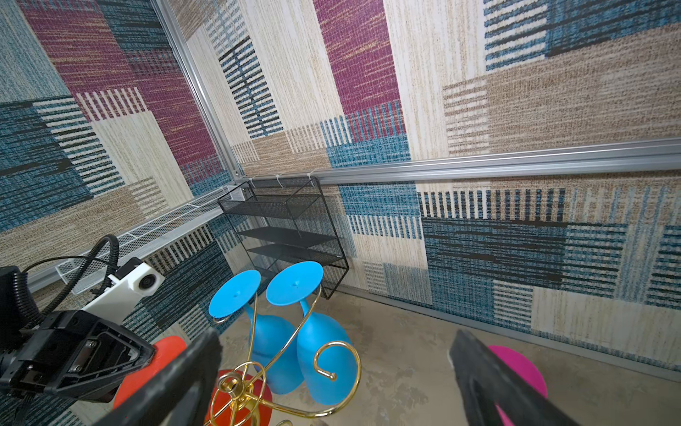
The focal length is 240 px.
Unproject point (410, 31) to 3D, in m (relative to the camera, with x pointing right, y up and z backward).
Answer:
(0.124, 0.279, -0.399)

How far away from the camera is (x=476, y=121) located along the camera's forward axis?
16.30 inches

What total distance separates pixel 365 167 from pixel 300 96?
8.92 inches

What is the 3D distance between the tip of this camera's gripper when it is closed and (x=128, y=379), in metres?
0.285

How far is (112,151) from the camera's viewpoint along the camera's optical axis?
623mm

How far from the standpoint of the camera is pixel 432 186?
516 mm

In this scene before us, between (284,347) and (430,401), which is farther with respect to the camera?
(430,401)

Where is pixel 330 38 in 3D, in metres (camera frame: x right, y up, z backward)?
(-0.013, 0.318, -0.474)

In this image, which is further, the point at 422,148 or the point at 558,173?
the point at 422,148

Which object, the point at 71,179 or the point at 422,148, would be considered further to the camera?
the point at 71,179

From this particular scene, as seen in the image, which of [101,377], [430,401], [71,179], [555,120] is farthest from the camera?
[71,179]

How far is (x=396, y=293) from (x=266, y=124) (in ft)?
1.972

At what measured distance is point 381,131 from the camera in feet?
1.689

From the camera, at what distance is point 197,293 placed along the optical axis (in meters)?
0.796

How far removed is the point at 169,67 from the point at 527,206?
0.981 meters

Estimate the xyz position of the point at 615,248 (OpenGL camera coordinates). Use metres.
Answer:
(0.460, -0.059, -0.395)

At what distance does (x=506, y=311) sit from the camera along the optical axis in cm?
54.8

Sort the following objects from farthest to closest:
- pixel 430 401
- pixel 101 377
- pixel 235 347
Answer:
1. pixel 235 347
2. pixel 430 401
3. pixel 101 377

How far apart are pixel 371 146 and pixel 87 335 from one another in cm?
52.1

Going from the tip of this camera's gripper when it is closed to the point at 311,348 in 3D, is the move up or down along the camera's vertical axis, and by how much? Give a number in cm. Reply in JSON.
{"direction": "down", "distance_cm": 13.1}

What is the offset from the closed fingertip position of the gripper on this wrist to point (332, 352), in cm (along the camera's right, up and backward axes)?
(-0.5, -13.3, -23.6)

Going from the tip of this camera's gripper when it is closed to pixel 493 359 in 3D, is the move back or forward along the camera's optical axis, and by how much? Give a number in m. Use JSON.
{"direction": "back", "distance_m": 0.018}

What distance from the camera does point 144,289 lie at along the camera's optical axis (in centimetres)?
32.1

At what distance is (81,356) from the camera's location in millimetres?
249

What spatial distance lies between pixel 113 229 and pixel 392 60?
776 millimetres

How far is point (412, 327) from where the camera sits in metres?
0.608

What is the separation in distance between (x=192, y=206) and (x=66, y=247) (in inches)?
11.07
